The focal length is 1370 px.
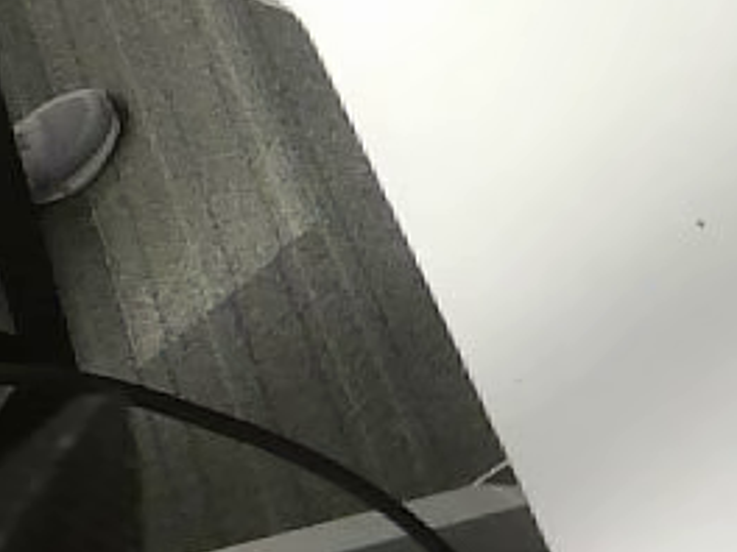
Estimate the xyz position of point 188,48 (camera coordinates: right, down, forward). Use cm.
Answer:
(-18.5, -23.5, 142.0)

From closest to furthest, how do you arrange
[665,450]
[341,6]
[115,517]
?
1. [115,517]
2. [665,450]
3. [341,6]

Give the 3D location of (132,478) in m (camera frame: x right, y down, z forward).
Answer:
(-0.019, 0.017, 0.117)

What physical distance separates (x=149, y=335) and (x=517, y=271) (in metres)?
1.044

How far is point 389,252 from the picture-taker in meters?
1.199

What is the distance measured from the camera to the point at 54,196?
57.25 inches

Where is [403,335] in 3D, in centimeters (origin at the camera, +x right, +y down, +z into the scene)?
(3.0, 5.1, 117.2)

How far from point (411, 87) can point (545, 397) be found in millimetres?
101

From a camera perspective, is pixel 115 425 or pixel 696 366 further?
pixel 696 366

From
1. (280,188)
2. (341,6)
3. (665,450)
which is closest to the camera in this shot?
(665,450)

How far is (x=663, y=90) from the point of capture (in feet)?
1.083

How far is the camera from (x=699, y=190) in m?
0.318

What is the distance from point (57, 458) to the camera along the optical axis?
0.105 metres

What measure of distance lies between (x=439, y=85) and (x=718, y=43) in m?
0.081

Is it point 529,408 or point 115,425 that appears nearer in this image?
point 115,425

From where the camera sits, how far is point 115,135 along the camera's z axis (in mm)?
1442

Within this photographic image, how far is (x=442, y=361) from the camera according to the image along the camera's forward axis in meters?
1.143

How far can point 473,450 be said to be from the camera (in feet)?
3.629

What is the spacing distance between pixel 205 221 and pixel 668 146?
3.427 feet

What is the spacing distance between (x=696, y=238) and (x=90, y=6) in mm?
1316

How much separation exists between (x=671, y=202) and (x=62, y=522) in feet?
0.792

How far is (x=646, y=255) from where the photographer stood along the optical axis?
0.321 metres

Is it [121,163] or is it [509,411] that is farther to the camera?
[121,163]
